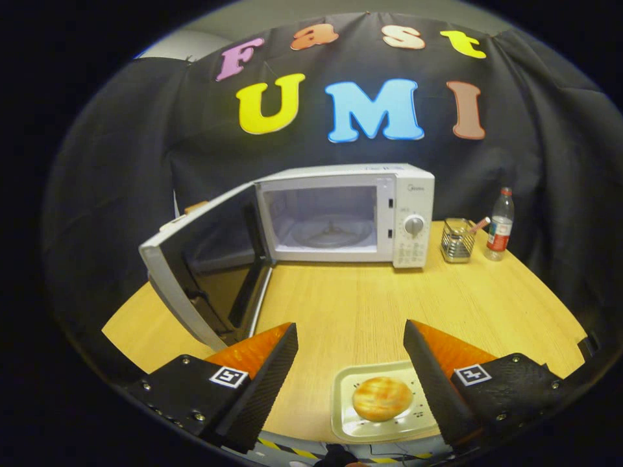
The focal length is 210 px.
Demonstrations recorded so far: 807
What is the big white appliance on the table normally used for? Heating food
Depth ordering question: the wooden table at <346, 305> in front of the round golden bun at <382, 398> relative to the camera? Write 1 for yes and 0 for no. 0
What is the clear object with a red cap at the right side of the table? A plastic bottle
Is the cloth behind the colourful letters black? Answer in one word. Yes
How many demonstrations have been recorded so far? 807 demonstrations
